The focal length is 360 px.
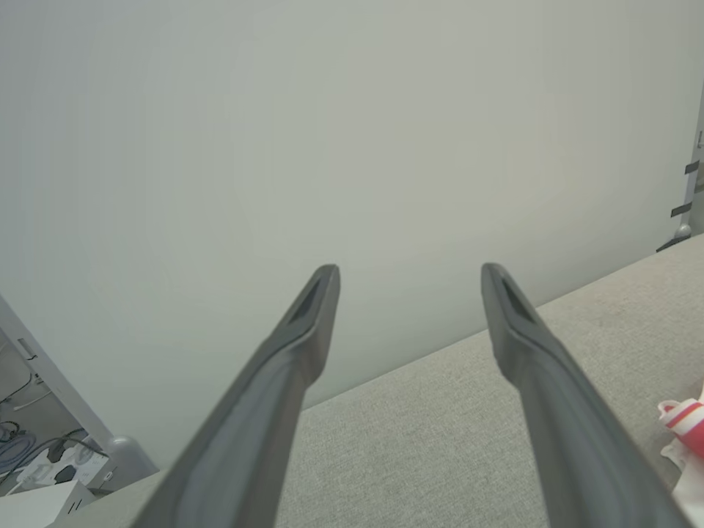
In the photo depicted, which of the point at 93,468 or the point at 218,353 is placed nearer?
the point at 218,353

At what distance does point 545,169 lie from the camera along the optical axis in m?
0.58

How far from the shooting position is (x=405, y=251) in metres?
0.58

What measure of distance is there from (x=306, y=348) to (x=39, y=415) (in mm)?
1546

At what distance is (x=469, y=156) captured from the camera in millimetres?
538

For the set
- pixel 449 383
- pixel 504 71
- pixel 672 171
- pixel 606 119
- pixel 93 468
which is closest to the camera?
pixel 449 383

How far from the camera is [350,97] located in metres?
0.47

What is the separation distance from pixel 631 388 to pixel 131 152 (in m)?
0.59

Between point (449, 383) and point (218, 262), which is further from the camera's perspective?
point (218, 262)

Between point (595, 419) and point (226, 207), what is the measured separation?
0.50 metres

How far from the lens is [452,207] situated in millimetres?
569

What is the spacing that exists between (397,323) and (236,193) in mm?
340

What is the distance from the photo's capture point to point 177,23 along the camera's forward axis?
40.3 cm

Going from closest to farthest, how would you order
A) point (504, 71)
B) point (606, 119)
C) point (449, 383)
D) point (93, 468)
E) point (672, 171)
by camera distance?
1. point (449, 383)
2. point (504, 71)
3. point (606, 119)
4. point (672, 171)
5. point (93, 468)

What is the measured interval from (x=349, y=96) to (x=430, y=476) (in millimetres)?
439

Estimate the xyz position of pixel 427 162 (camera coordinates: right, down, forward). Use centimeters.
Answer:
(11.5, -15.4, 52.7)

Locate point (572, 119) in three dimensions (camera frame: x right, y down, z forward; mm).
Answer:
(369, -244, 550)

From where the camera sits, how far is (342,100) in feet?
1.54

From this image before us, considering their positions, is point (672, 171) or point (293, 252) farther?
point (672, 171)

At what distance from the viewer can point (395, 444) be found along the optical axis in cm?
32.1

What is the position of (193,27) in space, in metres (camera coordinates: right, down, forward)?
(-0.178, -0.267, 0.407)

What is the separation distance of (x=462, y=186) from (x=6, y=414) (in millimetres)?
1590

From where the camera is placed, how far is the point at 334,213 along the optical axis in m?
0.53
